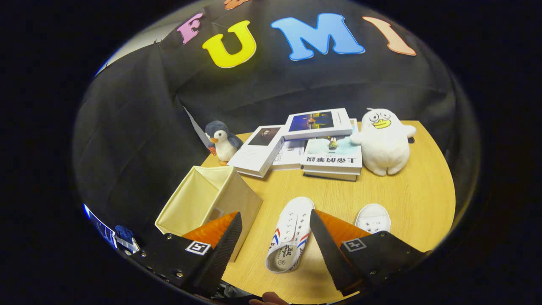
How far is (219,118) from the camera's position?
92.0cm

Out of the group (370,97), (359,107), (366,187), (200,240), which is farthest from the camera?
(359,107)

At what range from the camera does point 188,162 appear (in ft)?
3.269

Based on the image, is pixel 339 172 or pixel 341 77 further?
pixel 341 77

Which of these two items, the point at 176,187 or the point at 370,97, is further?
the point at 176,187

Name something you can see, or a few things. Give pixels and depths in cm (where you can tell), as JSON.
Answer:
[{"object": "white plush duck", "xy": [384, 141], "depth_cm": 26.0}, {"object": "beige storage box", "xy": [203, 199], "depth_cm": 41.2}, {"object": "draped black cloth wall", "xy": [139, 126]}, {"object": "toy penguin", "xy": [222, 141], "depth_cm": 56.6}, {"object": "round wooden table", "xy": [415, 199]}]

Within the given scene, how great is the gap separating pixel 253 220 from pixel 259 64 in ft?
2.488

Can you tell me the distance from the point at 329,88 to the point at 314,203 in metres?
0.555

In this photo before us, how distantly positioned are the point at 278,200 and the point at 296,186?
0.076m

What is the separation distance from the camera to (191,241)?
6.3 cm

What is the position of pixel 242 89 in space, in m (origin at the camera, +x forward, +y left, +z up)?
(0.705, 0.160, 0.405)

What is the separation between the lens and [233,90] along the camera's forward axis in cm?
72.7

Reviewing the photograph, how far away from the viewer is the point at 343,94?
20.84 inches

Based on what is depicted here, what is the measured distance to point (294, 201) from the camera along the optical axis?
0.308 meters

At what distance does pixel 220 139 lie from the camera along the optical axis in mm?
550

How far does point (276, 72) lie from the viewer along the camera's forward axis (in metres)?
0.576

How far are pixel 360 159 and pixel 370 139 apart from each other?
0.069 m

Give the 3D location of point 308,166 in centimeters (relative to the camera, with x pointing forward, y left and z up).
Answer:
(37.4, -10.5, -4.4)
